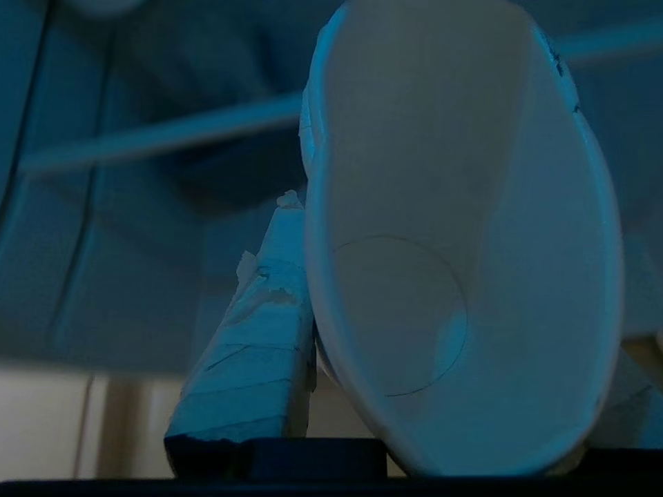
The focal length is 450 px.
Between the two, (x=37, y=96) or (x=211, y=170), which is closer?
(x=37, y=96)

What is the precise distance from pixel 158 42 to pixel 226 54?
3.5cm

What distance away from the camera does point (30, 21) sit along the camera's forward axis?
0.223 m

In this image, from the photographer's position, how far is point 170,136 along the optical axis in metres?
0.192

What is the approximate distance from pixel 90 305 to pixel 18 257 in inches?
1.82

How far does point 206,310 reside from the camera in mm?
334

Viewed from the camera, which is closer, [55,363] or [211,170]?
[55,363]

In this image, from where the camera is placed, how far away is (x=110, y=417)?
0.371 m

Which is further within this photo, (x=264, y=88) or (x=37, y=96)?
(x=264, y=88)

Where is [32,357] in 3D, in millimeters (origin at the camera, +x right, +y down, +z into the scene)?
(-141, 51, 221)

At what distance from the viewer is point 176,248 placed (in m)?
0.314

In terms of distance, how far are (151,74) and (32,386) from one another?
32.1cm

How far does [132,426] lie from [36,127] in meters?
0.262

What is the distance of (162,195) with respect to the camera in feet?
0.988

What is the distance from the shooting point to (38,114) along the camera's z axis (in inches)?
8.80

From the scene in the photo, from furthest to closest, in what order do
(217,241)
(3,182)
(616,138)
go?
1. (217,241)
2. (616,138)
3. (3,182)

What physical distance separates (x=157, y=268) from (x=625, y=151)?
0.294 metres

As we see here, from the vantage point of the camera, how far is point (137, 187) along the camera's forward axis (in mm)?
281

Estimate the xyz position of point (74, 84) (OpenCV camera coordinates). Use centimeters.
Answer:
(-13.3, -8.5, 24.2)

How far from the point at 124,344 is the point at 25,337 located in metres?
0.060

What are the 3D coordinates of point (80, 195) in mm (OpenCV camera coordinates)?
(-131, -28, 244)

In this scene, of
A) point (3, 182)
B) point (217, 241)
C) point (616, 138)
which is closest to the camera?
point (3, 182)

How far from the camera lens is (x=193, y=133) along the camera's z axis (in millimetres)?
191
